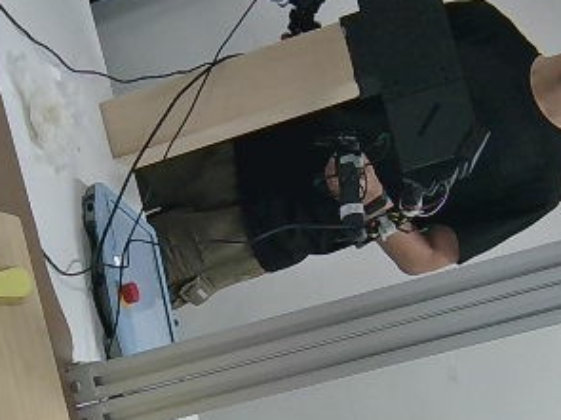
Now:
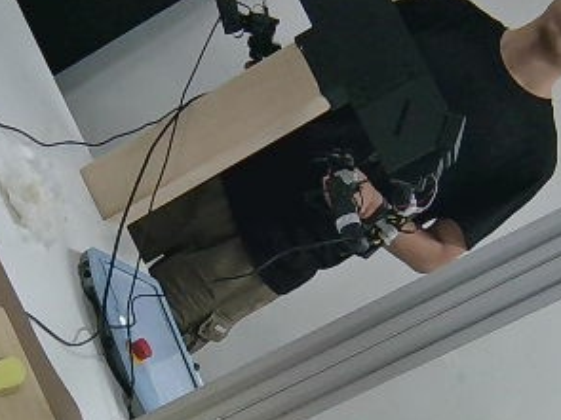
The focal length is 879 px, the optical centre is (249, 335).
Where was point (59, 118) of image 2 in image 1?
[90, 47]
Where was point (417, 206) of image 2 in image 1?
[422, 209]
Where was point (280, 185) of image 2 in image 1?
[291, 162]
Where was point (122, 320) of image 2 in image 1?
[117, 260]
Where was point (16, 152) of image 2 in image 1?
[44, 71]
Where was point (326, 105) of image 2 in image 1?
[356, 91]
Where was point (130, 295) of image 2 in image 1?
[128, 238]
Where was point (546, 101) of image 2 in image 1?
out of view
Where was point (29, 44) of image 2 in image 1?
out of view
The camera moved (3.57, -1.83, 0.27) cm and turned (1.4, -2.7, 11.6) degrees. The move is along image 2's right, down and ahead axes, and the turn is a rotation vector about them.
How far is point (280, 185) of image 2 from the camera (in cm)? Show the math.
Same point in image 1: (291, 162)
Lens distortion: small
Without the rotation = (291, 162) rotated by (-1.4, 2.7, -11.6) degrees = (299, 175)
Shift in x = 299 - 280 = 19 px
Pixels from centre = 299 - 249 = 50 px
Depth = (focal length * move right - pixels from centre * move ahead) / shift = (879 * 3.57 - 50 * 0.27) / 19 = (3138.03 - 13.5) / 19 = 3124.53 / 19 = 164.4 cm
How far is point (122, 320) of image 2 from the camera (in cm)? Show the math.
Same point in image 1: (117, 260)
Lens distortion: small
Without the rotation = (117, 260) rotated by (-1.4, 2.7, -11.6) degrees = (149, 306)
Shift in x = 149 - 122 = 27 px
Pixels from centre = 149 - 249 = -100 px
Depth = (focal length * move right - pixels from centre * move ahead) / shift = (879 * 3.57 - (-100) * 0.27) / 27 = (3138.03 - (-27)) / 27 = 3165.03 / 27 = 117.2 cm
